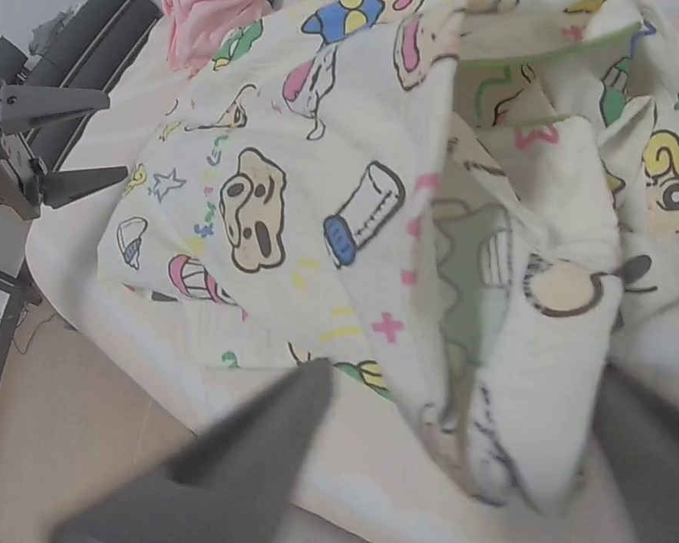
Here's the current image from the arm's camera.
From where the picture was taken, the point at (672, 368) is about 82 mm away.
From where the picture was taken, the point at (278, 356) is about 176 mm away.
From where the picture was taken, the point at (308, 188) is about 139 mm away.
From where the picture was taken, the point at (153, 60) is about 523 mm away.
